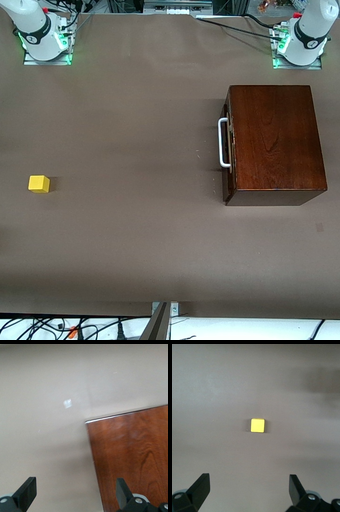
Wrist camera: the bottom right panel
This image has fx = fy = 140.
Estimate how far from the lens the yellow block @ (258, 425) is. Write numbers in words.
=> Fifty-one centimetres
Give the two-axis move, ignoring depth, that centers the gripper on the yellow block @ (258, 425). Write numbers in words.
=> One centimetre right, three centimetres up
